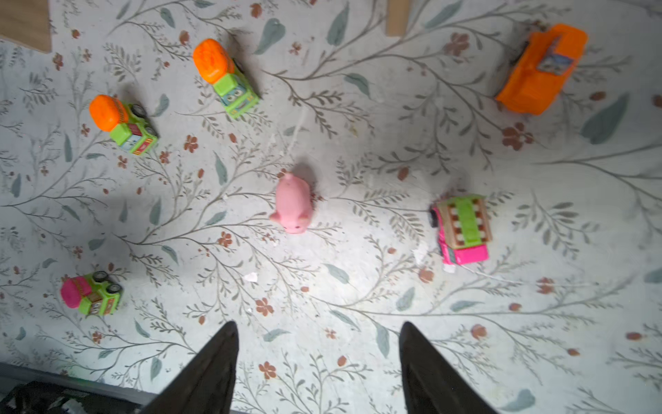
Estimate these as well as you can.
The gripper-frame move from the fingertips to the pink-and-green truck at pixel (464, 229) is 9.6 cm to the right, 0.5 cm up and 6.4 cm forward.
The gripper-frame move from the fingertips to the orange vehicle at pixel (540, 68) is 13.4 cm to the right, 9.2 cm up and 9.3 cm forward.
